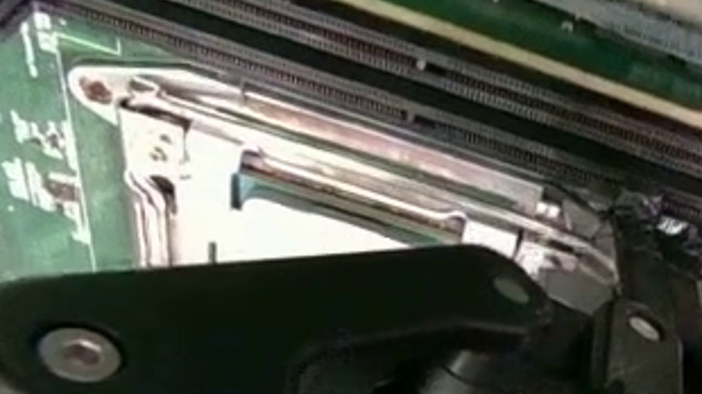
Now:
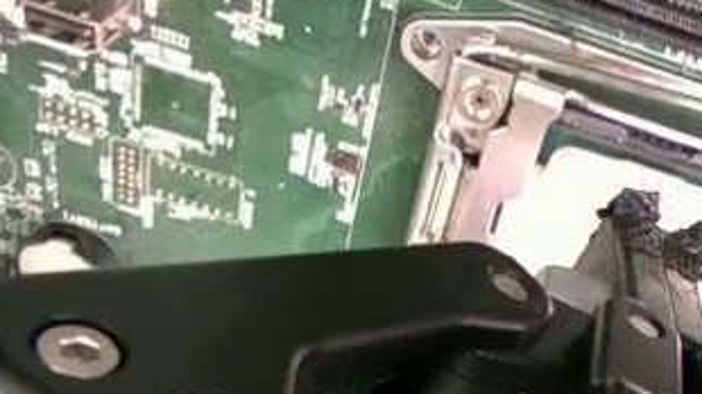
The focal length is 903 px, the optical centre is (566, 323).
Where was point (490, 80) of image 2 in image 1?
[162, 129]
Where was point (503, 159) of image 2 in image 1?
[197, 204]
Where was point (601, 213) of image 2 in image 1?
hidden
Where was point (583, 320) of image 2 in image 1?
on the gripper
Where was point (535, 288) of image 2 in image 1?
on the gripper
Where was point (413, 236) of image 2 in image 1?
[139, 266]
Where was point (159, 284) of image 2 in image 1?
on the gripper
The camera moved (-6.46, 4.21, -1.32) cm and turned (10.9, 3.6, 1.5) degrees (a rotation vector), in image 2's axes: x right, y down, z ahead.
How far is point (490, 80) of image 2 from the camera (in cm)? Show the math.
In image 1: (162, 129)
Lens distortion: small
Corrected for the turn = (162, 129) rotated by (-10.9, -3.6, -1.5) degrees = (99, 312)
Disparity in x = 99 − 490 = -391 px
Pixels from centre = 99 − 566 = -467 px
Depth = (focal length × move right − pixels from centre × move ahead) ÷ disparity = (903 × (-6.46) − (-467) × (-1.32)) ÷ (-391) = (-5833.38 − 616.44) ÷ (-391) = -6449.82 ÷ (-391) = 16.5 cm
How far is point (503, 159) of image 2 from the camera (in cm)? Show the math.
In image 1: (197, 204)
Lens distortion: small
Corrected for the turn = (197, 204) rotated by (-10.9, -3.6, -1.5) degrees = (130, 386)
Disparity in x = 130 − 503 = -373 px
Pixels from centre = 130 − 566 = -436 px
Depth = (focal length × move right − pixels from centre × move ahead) ÷ disparity = (903 × (-6.46) − (-436) × (-1.32)) ÷ (-373) = (-5833.38 − 575.52) ÷ (-373) = -6408.9 ÷ (-373) = 17.2 cm
